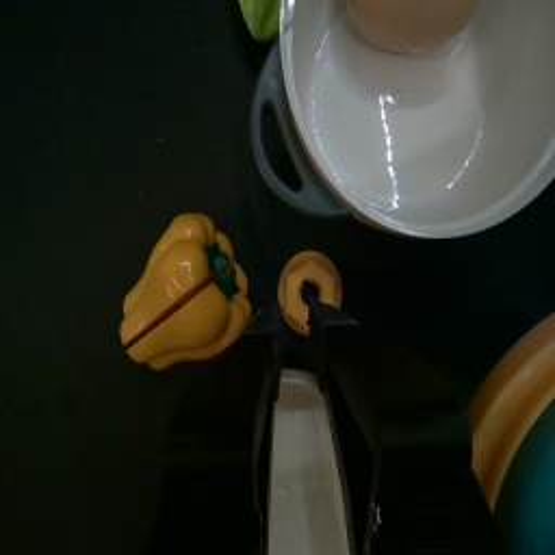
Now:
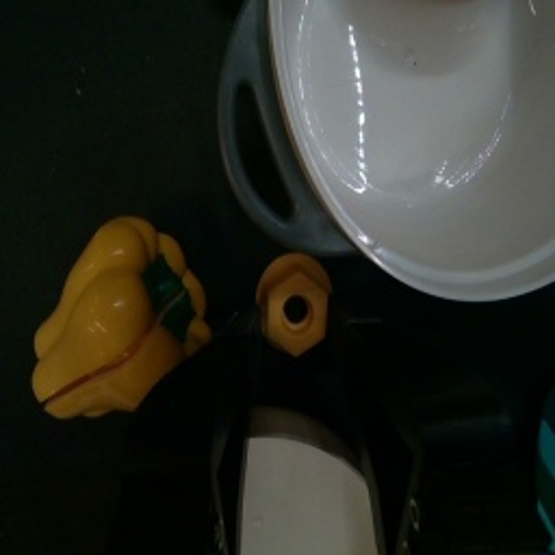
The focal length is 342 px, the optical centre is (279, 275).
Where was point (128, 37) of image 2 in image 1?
[197, 102]
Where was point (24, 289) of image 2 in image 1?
[115, 281]
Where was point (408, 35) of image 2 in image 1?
[396, 81]
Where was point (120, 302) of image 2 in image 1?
[187, 262]
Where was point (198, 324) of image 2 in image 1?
[241, 297]
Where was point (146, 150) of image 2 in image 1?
[206, 177]
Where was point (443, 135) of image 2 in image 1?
[430, 150]
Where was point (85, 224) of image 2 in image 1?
[161, 232]
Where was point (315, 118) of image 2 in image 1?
[329, 144]
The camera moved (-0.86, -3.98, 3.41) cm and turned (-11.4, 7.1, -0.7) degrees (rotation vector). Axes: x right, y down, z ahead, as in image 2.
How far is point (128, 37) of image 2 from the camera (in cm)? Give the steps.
Match in image 1: (197, 102)
Lens distortion: small, but non-square pixels can throw off triangulation
Estimated depth ≈ 13.0 cm
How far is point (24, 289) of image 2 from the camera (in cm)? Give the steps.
Match in image 1: (115, 281)
Lens distortion: small
Without the rotation = (115, 281) rotated by (11.4, -7.1, 0.7) degrees = (56, 208)
Shift in y = 208 - 289 = -81 px
Pixels from centre = 208 - 275 = -67 px
Depth = (focal length · move down - pixels from centre · move ahead) / shift = (342 · (-3.98) - (-67) · 3.41) / (-81) = (-1361.16 - (-228.47)) / (-81) = -1132.69 / (-81) = 14.0 cm
